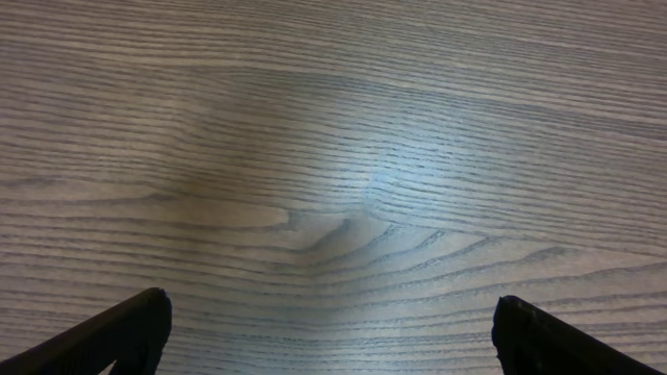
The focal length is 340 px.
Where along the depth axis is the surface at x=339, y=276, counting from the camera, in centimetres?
Approx. 21.9 centimetres.

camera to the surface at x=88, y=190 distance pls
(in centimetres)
Approx. 21.0 centimetres.

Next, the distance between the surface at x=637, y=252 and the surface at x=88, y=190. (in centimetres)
Approx. 36.6 centimetres.

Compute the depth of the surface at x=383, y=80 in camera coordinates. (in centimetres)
Approx. 22.1 centimetres.

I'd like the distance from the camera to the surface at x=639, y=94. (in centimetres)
Approx. 23.1 centimetres.

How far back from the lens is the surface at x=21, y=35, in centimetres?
Approx. 20.8 centimetres.

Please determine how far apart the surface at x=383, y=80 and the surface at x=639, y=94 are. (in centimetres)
Approx. 17.8 centimetres.

